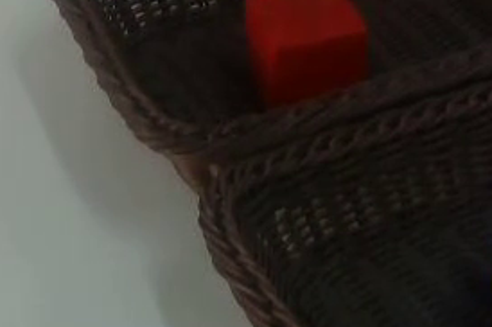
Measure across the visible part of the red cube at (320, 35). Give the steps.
Actual span ≈ 6.0 cm
Edge pixels: (248, 52), (365, 26)
Apparent span = sqrt((365 - 248)^2 + (52 - 26)^2) = 120 px
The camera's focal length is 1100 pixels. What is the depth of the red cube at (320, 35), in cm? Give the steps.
Depth = focal length * actual span / apparent span = 1100 * 6.0 / 120 = 55.0 cm
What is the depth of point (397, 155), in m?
0.510
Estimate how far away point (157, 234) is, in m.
0.552
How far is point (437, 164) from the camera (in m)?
0.520
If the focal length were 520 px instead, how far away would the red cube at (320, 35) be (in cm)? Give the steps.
Depth = focal length * actual span / apparent span = 520 * 6.0 / 120 = 26.0 cm
